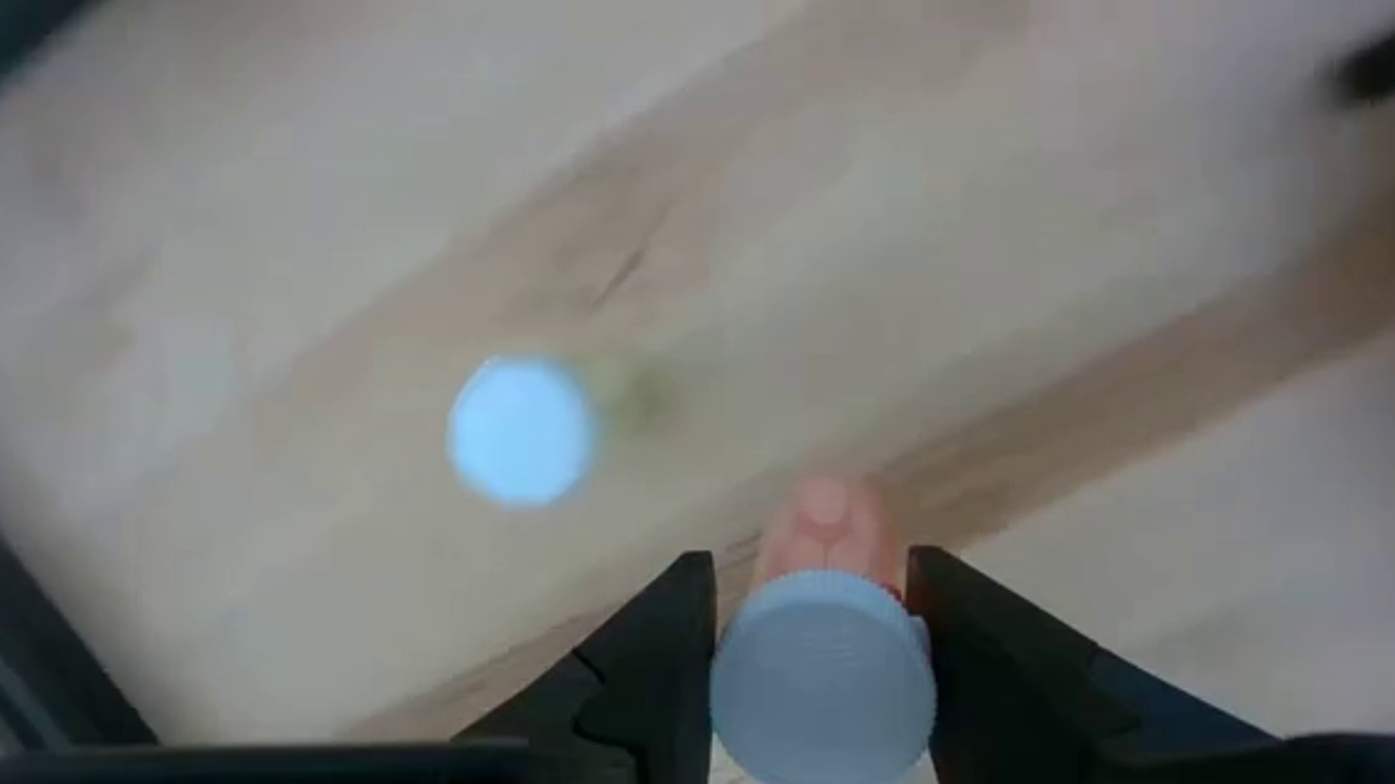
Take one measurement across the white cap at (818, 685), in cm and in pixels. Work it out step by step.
Physical size: about 2.3 cm
Opposite edges: (713, 685), (934, 685)
Apparent size = 934 - 713 = 221 px
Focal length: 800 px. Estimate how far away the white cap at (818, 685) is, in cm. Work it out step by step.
Distance = focal length * physical size / apparent size = 800 * 2.3 / 221 = 8.3 cm
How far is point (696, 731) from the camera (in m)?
0.08
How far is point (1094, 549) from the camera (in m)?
0.20
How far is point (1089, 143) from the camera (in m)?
0.18
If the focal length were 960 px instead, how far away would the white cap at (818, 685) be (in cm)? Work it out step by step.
Distance = focal length * physical size / apparent size = 960 * 2.3 / 221 = 10.0 cm
